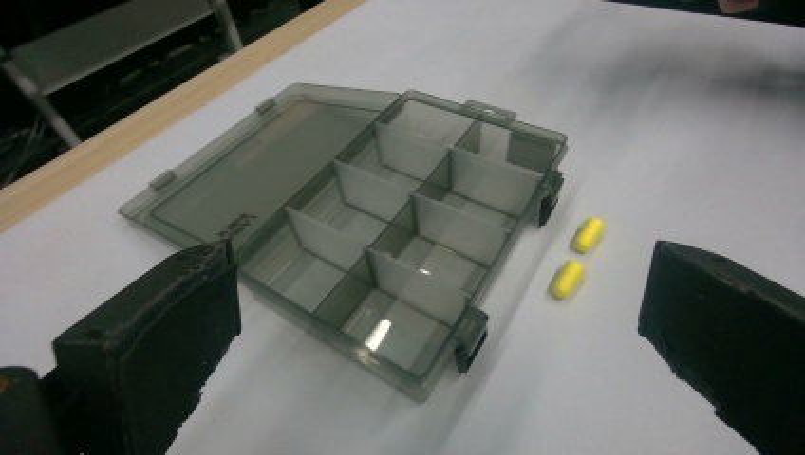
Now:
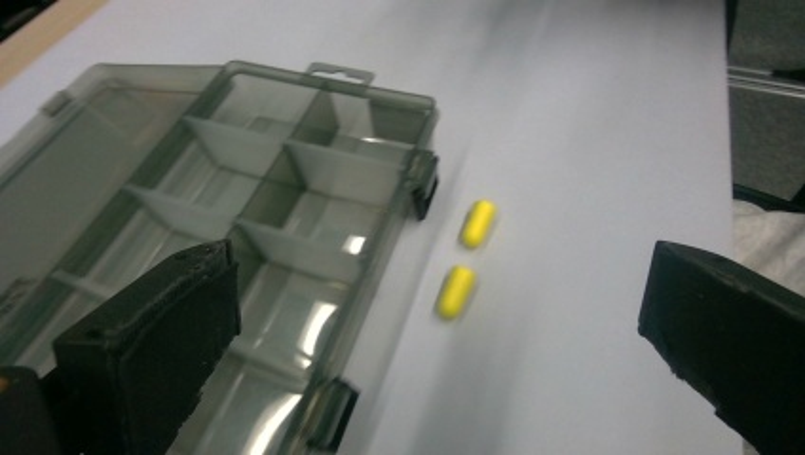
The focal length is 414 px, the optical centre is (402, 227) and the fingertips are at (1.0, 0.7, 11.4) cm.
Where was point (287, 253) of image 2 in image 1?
[438, 229]
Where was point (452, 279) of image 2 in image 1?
[566, 269]
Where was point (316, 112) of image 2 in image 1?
[469, 135]
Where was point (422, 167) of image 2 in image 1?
[552, 183]
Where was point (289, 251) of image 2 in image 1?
[441, 228]
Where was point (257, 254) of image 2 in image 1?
[414, 228]
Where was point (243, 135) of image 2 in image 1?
[417, 140]
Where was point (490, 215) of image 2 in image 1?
[599, 229]
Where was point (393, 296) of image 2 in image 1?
[514, 277]
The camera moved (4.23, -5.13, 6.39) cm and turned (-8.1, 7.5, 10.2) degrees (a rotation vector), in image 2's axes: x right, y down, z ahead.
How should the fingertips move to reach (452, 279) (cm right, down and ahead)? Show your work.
Same point in image 1: (566, 269)
Lens distortion: small
Corrected for the turn = (566, 269) rotated by (8.1, -7.5, -10.2) degrees = (506, 186)
Parallax in y = 186 − 279 = -93 px
Pixels from centre = 186 − 227 = -41 px
Depth = (focal length × move down − pixels from centre × move ahead) / parallax = (414 × (-5.13) − (-41) × 6.39) / (-93) = (-2123.82 − (-261.99)) / (-93) = -1861.83 / (-93) = 20.0 cm
Right of the camera = (x − centre x) × depth / focal length = (452 − 402) × 20.0 / 414 = 2.4 cm
Down from the camera = (y − centre y) × depth / focal length = (279 − 227) × 20.0 / 414 = 2.5 cm
From the fingertips = (right, down, depth) − fingertips = (2.4, 2.5, 20.0) − (1.0, 0.7, 11.4) = (1.4, 1.8, 8.6) cm
Between the fingers? no
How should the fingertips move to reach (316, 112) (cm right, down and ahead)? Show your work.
Same point in image 1: (469, 135)
Lens distortion: small
Corrected for the turn = (469, 135) rotated by (8.1, -7.5, -10.2) degrees = (393, 67)
Parallax in x = 393 − 316 = 77 px
Pixels from centre = 393 − 402 = -9 px
Depth = (focal length × move right − pixels from centre × move ahead) / parallax = (414 × 4.23 − (-9) × 6.39) / 77 = (1751.22 − (-57.51)) / 77 = 1808.73 / 77 = 23.5 cm
Right of the camera = (x − centre x) × depth / focal length = (316 − 402) × 23.5 / 414 = -4.9 cm
Down from the camera = (y − centre y) × depth / focal length = (112 − 227) × 23.5 / 414 = -6.5 cm
From the fingertips = (right, down, depth) − fingertips = (-4.9, -6.5, 23.5) − (1.0, 0.7, 11.4) = (-5.9, -7.2, 12.1) cm
Between the fingers? no
